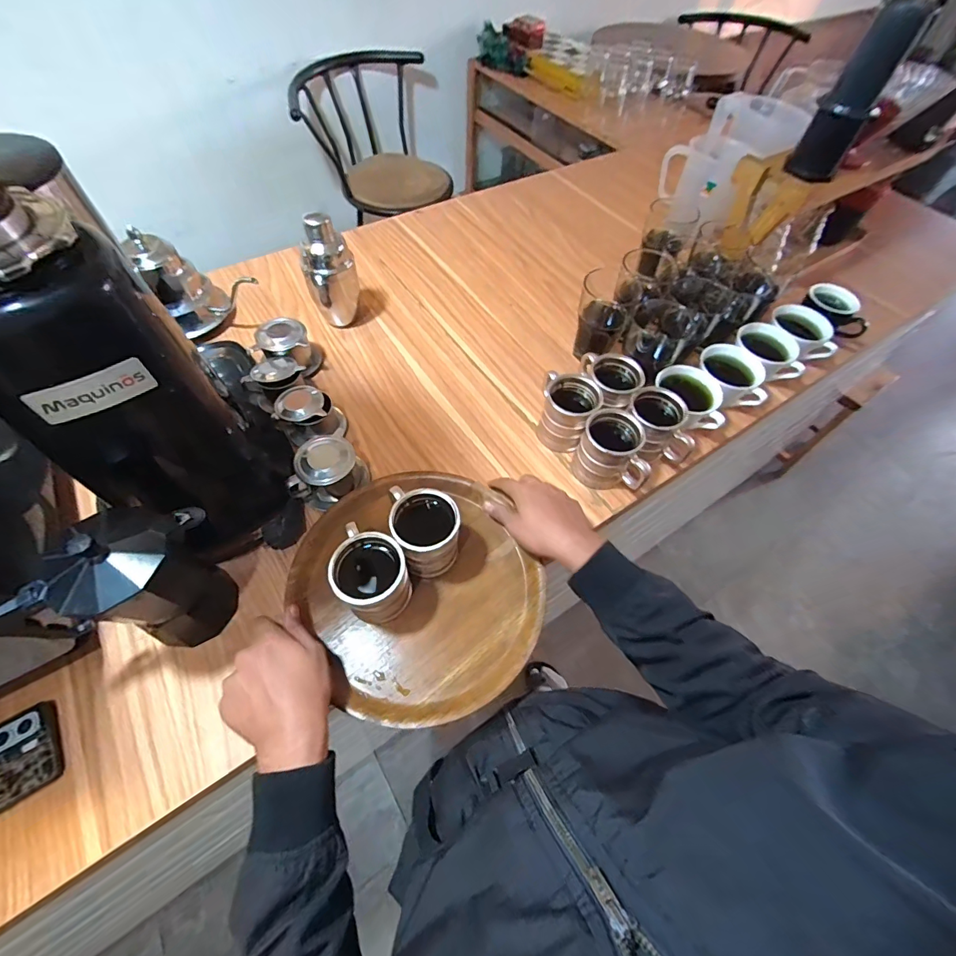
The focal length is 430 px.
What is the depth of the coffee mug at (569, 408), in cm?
61.2
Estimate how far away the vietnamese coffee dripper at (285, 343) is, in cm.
66.9
